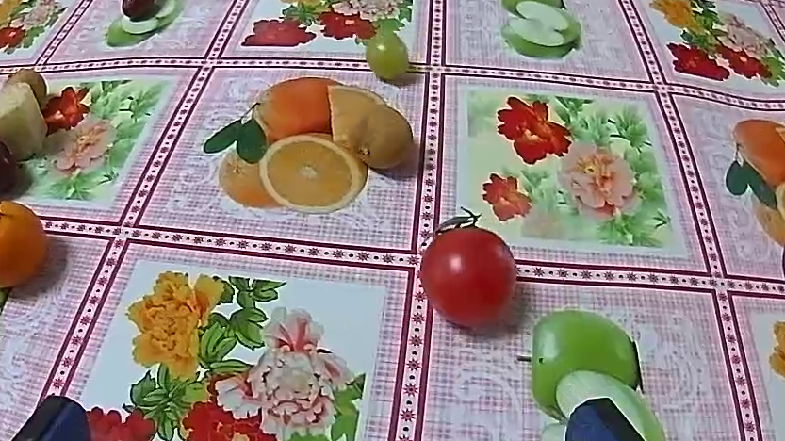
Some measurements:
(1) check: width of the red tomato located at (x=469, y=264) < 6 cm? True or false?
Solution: True
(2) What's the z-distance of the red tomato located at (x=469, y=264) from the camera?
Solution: 7.2 in
